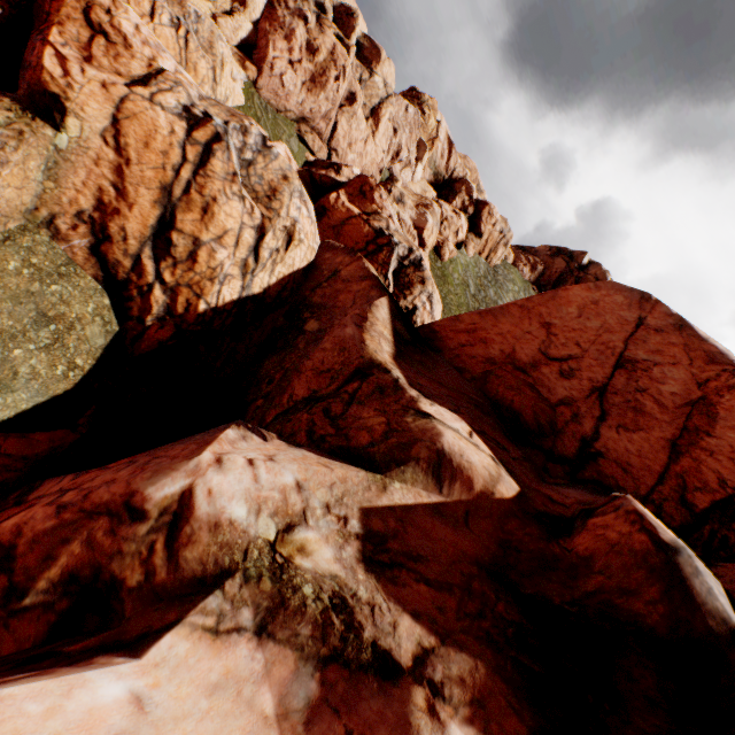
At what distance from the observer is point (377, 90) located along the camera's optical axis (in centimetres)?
2922

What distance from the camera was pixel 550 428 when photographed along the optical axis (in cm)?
1761

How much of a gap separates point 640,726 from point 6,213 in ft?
61.0

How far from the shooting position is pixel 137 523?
235 inches

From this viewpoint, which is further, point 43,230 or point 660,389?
point 660,389

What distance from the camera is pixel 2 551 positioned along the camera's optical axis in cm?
561

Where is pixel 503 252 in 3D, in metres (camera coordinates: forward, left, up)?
(53.56, -19.83, 16.82)

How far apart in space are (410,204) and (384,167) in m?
4.62

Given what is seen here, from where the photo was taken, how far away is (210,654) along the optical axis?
5031mm

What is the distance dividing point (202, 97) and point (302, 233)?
620 centimetres

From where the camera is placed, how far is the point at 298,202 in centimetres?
1661

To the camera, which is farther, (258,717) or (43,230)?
(43,230)

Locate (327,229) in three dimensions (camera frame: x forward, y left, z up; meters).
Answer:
(22.55, 2.43, 8.49)

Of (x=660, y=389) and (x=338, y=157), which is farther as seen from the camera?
(x=338, y=157)

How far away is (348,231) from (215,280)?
36.2ft

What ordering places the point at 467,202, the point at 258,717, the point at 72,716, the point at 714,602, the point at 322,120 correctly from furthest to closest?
the point at 467,202 → the point at 322,120 → the point at 714,602 → the point at 258,717 → the point at 72,716

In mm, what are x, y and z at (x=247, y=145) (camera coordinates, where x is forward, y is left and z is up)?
(15047, 4914, 9099)

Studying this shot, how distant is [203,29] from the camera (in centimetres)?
1797

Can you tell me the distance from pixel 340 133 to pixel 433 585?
30.2 m

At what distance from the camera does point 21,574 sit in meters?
5.45

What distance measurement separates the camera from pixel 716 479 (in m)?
13.5

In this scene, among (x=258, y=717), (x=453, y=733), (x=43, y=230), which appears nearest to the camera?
(x=258, y=717)

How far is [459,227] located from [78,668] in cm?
4943
